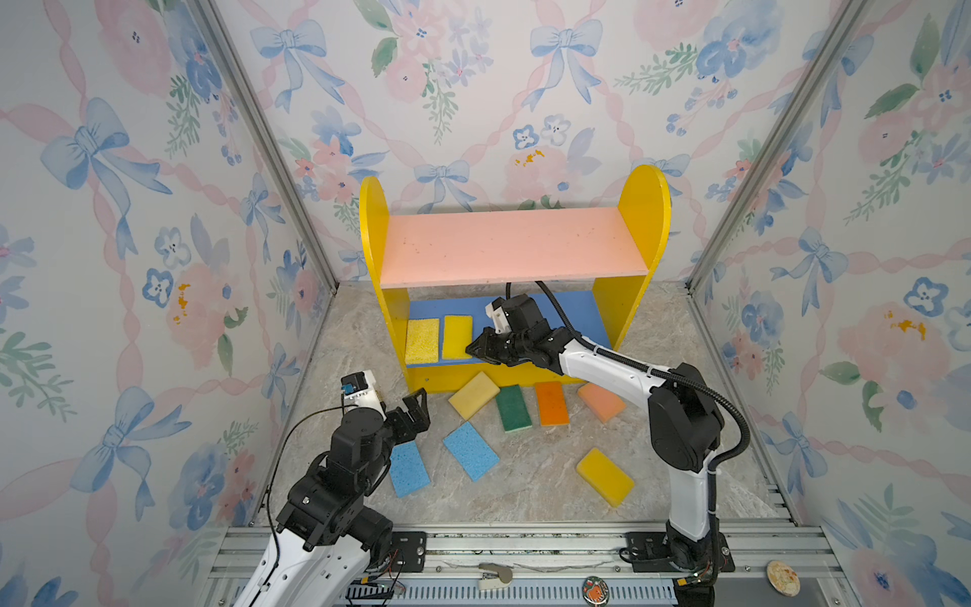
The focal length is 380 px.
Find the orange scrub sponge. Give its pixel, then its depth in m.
(552, 399), 0.962 m
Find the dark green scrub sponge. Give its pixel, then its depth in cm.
(510, 402), 94.6 cm
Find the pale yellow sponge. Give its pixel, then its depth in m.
(480, 390), 0.961 m
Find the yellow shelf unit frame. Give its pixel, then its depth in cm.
(619, 297), 75.2 cm
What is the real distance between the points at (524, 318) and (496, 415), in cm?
33.7
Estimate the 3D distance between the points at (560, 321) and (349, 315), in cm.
74.1
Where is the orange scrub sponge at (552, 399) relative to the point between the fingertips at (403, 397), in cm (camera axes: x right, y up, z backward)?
32.6, -5.0, -22.9
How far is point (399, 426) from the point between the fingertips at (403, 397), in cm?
10.6
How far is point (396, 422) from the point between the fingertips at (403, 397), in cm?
10.7
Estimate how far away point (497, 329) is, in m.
0.81
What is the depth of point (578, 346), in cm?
64.8
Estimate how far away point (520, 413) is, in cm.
93.4
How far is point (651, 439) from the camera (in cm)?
55.3
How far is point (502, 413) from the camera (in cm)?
92.4
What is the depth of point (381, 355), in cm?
105.7
